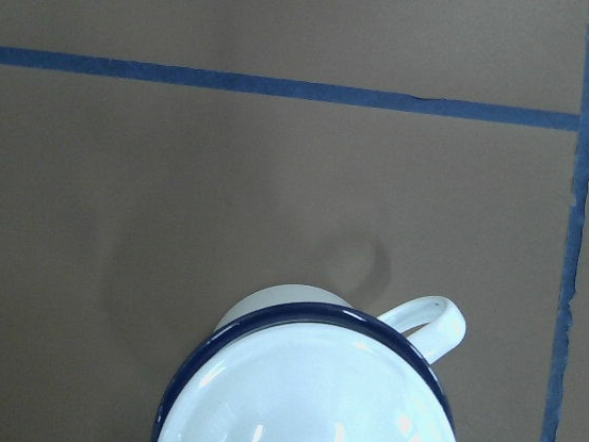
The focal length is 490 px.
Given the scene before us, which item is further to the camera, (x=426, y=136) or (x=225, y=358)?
(x=426, y=136)

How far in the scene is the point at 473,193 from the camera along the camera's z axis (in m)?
0.281

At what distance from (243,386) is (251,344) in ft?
0.047

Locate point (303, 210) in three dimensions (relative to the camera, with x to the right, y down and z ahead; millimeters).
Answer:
(5, -6, 276)

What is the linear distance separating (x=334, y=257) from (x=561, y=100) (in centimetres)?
15.7

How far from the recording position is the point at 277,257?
275 millimetres

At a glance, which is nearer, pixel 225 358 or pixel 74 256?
pixel 225 358

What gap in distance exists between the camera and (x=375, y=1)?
0.276 m

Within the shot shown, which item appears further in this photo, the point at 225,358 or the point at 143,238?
the point at 143,238

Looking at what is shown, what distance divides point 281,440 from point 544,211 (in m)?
0.207

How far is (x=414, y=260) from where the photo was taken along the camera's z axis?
0.918ft

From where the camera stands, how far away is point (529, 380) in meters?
0.285

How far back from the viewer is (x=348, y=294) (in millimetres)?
278

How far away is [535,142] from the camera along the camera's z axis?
0.927ft

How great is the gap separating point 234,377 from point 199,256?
0.373 feet

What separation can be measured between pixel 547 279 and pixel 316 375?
181 mm

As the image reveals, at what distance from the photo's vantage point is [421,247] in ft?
0.918

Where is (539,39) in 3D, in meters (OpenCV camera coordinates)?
(0.138, -0.102, 0.282)

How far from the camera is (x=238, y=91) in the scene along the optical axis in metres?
0.273

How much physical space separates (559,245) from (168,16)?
25.4 centimetres

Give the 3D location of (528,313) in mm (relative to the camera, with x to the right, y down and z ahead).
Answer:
(134, 53, 284)
